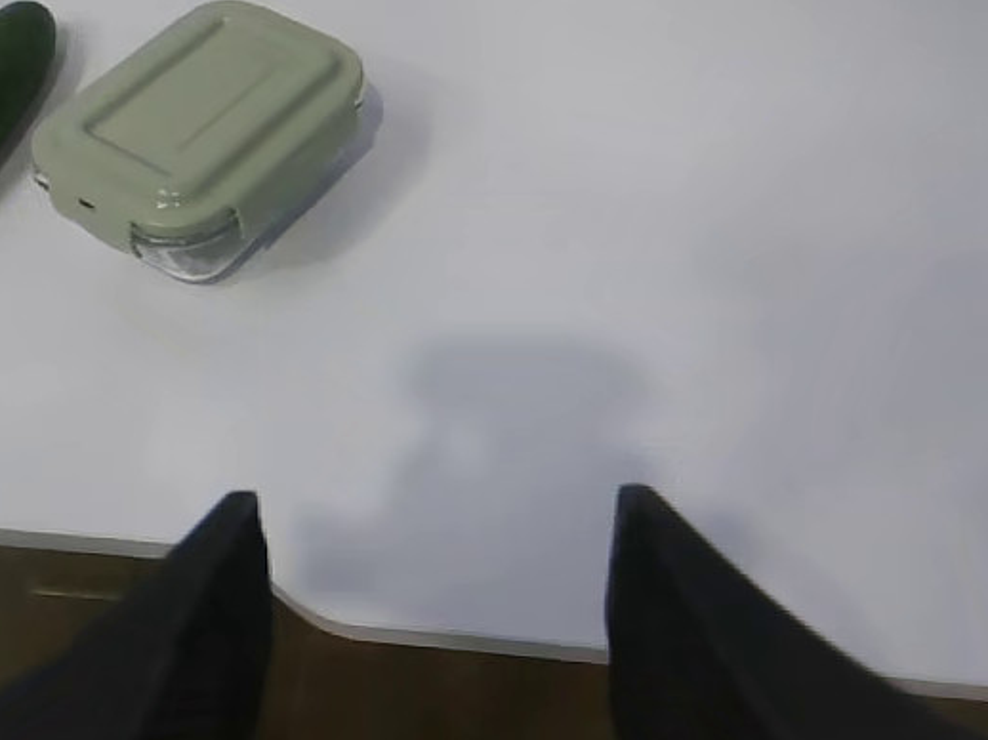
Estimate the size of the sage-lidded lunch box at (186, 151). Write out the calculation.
Physical size ~ 13.4 cm
Opposite edges: (94, 234), (319, 33)
Size in the image = sqrt((319 - 94)**2 + (234 - 33)**2) = 302 px
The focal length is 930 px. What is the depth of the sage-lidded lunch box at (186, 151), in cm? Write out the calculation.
Distance = focal length * physical size / size in the image = 930 * 13.4 / 302 = 41.3 cm
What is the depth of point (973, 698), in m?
0.329
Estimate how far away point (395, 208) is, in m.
0.450
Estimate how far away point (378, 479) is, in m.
0.368
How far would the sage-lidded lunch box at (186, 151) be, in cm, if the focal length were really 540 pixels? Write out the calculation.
Distance = focal length * physical size / size in the image = 540 * 13.4 / 302 = 24.0 cm
